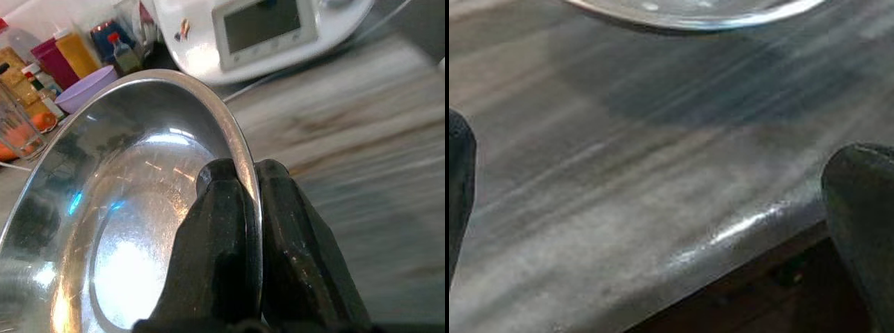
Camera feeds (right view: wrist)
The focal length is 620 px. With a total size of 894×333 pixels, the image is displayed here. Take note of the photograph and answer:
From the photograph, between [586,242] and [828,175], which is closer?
[828,175]

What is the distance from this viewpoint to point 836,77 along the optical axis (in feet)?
0.866

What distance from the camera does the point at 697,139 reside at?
0.744 feet

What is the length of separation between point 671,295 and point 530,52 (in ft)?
0.455

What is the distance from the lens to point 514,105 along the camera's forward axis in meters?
0.238

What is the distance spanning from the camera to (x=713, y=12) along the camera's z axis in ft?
0.797

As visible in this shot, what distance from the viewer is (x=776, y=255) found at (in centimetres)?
20.5

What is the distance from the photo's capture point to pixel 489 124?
228 millimetres

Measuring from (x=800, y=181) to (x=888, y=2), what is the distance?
0.530ft

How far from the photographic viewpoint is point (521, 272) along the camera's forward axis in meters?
0.175

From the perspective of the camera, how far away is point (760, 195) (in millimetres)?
205

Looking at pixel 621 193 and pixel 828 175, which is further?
pixel 621 193

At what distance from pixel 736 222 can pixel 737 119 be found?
5.4 cm

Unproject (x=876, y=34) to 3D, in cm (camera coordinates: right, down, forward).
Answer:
(9.6, -6.3, 29.5)

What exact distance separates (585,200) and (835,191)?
108 mm

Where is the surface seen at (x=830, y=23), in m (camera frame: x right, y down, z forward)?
(0.077, -0.070, 0.300)

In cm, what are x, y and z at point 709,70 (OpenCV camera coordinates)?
(1.6, -4.1, 26.2)

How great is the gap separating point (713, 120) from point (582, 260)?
0.271 ft

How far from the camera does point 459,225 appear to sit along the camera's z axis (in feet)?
0.310

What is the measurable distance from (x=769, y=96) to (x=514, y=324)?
138mm
